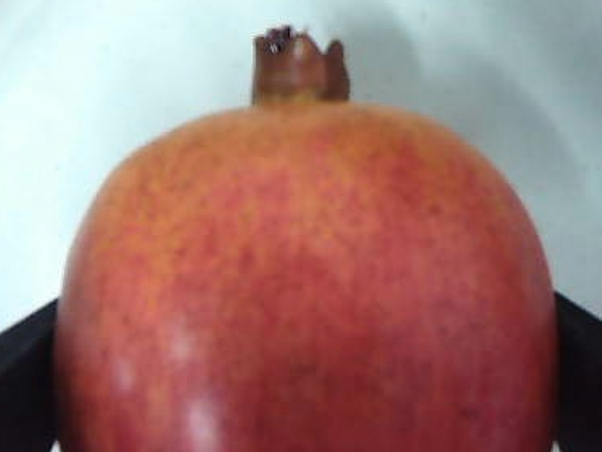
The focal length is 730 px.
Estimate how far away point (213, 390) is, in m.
0.079
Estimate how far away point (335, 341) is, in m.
0.080
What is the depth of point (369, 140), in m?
0.089
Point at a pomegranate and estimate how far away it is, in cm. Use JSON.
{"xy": [306, 345], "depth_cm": 8.0}
